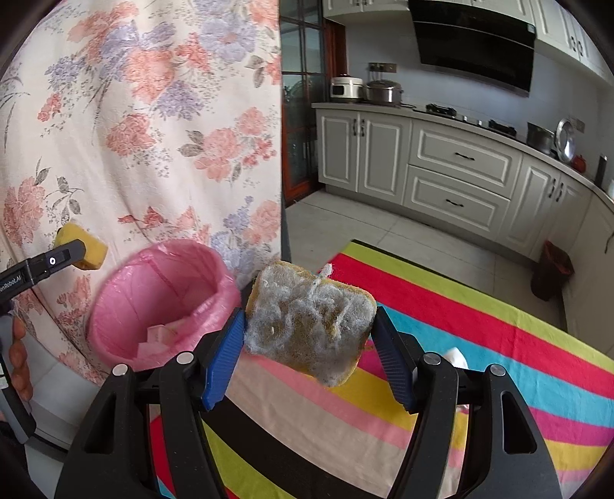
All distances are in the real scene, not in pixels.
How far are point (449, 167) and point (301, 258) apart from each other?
1.102 metres

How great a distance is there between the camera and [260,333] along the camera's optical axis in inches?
4.24

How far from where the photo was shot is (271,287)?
0.114m

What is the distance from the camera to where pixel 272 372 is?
10.44 inches

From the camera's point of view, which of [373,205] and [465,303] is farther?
[373,205]

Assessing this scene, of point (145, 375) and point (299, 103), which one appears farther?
point (299, 103)

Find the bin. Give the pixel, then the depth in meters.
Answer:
[153,299], 0.381 meters

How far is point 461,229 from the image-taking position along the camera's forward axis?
138.7 centimetres

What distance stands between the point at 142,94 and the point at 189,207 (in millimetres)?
232

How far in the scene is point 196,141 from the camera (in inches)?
14.73

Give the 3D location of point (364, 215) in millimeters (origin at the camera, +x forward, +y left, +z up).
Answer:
(1723, -419, 285)

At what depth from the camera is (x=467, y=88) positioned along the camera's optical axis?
115.5 centimetres

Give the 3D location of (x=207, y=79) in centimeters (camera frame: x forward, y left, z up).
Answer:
(32.2, 18.8, 32.4)

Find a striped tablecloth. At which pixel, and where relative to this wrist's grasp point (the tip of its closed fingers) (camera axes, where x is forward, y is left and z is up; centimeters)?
(479, 345), offset (12.9, -24.7, -9.6)

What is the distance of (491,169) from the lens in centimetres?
104.0

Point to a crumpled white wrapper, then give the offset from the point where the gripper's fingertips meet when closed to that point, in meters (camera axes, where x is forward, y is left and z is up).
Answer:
(456, 356), offset (0.076, -0.162, -0.077)

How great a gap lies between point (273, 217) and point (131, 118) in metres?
0.429

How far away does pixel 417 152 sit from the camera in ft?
4.319

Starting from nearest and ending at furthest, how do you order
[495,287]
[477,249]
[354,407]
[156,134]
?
[354,407] < [156,134] < [495,287] < [477,249]

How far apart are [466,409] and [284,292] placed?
0.903 feet
